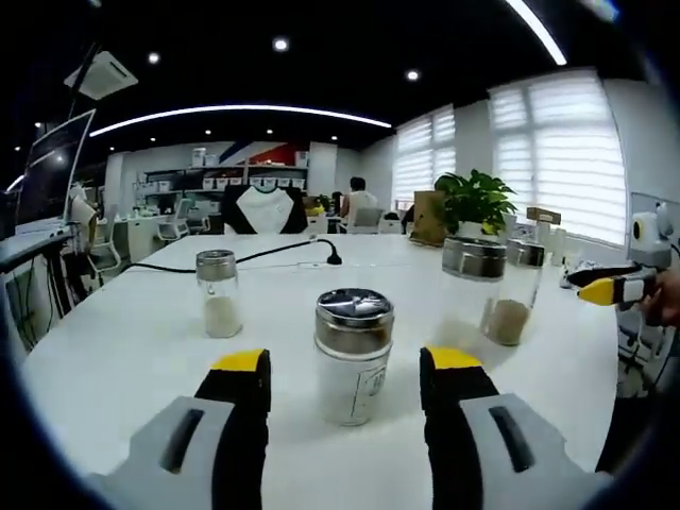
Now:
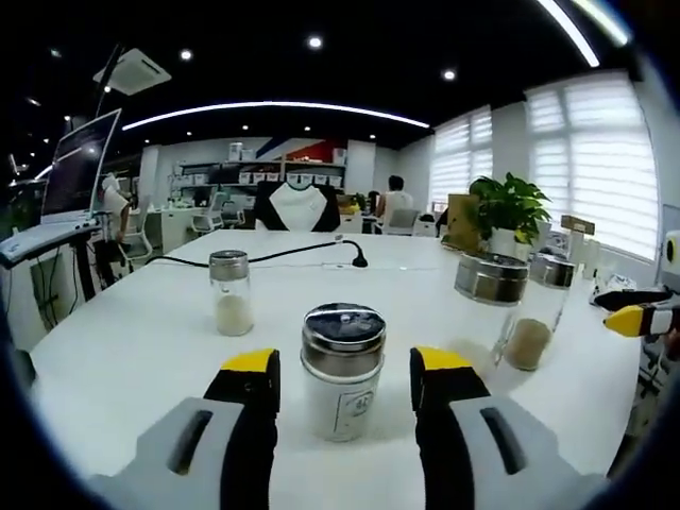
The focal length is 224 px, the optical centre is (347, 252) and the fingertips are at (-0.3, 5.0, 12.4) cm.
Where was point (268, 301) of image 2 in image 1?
[252, 302]
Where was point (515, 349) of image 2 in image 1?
[498, 326]
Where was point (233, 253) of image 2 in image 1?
[220, 252]
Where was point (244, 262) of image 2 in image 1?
[232, 261]
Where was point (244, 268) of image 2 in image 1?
[232, 267]
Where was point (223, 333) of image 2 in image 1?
[212, 335]
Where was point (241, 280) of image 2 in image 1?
[229, 279]
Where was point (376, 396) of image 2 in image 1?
[386, 377]
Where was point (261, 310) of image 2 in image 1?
[248, 312]
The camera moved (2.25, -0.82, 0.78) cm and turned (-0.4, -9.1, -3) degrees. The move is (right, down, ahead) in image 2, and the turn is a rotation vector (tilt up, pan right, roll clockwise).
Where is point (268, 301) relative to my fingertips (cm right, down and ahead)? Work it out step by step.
Same point in image 1: (252, 302)
Lens distortion: too large to triangulate
Depth by eye ≈ 31.2 cm
Right of the camera ≈ -11.8 cm
Down from the camera ≈ 7.3 cm
From the fingertips = (right, down, depth) − fingertips = (-11.8, 7.3, 31.2) − (-0.3, 5.0, 12.4) = (-11.5, 2.3, 18.8) cm
Between the fingers? no
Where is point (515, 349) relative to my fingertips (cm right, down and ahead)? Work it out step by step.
Same point in image 1: (498, 326)
Lens distortion: too large to triangulate
Depth by eye ≈ 17.1 cm
Right of the camera ≈ 18.0 cm
Down from the camera ≈ 10.3 cm
From the fingertips = (right, down, depth) − fingertips = (18.0, 10.3, 17.1) − (-0.3, 5.0, 12.4) = (18.3, 5.3, 4.7) cm
Between the fingers? no
